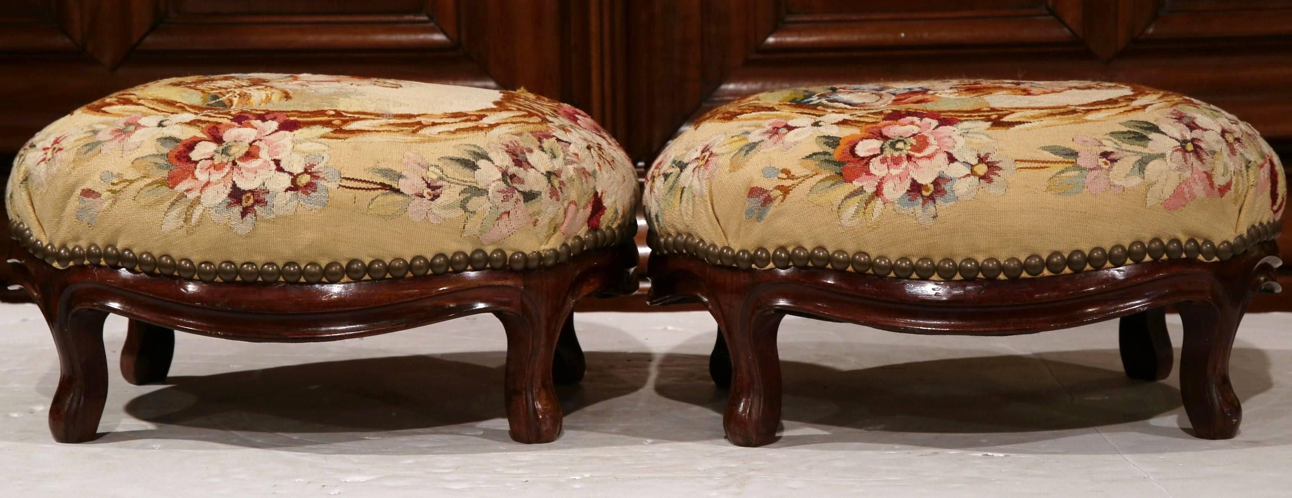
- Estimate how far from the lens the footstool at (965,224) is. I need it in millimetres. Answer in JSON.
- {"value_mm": 1031}
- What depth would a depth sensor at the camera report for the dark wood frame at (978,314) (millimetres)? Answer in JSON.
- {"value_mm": 1058}
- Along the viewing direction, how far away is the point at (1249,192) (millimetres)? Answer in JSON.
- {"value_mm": 1075}
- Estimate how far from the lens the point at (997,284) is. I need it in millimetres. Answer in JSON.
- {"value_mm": 1047}
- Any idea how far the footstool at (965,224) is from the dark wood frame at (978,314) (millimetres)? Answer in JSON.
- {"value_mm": 58}
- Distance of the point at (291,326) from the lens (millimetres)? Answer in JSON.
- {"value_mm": 1077}
